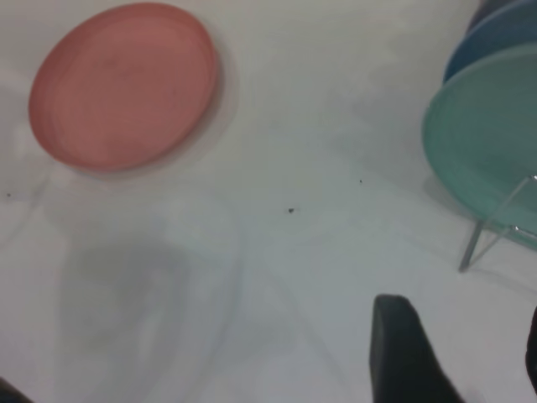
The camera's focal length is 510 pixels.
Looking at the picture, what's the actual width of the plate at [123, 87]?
approximately 7.7 inches
